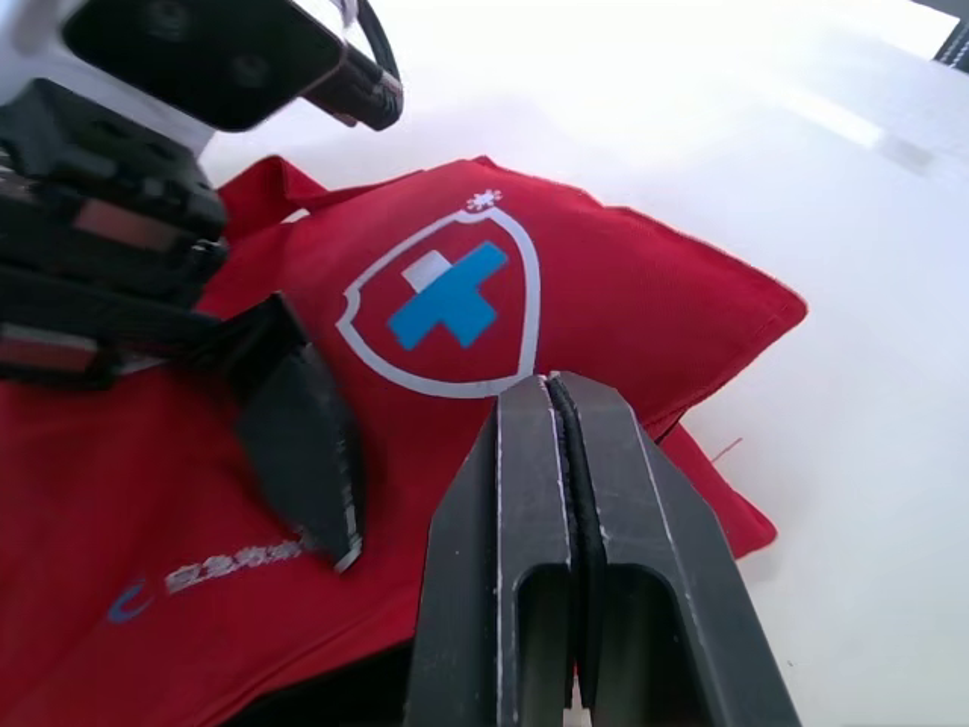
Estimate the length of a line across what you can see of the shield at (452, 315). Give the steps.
Actual span ≈ 4.8 cm
Opposite edges: (368, 366), (538, 264)
Apparent span = √((538 − 368)² + (366 − 264)²) = 198 px
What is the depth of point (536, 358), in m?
0.129
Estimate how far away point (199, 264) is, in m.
0.143
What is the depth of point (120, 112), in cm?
12.7
